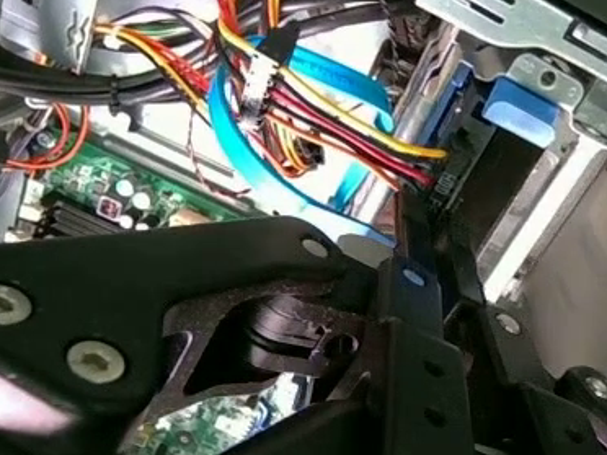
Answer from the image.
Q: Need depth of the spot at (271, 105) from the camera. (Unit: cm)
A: 15.8 cm
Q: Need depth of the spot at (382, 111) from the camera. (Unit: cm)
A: 21.2 cm
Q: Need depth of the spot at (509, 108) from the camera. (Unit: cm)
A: 14.3 cm
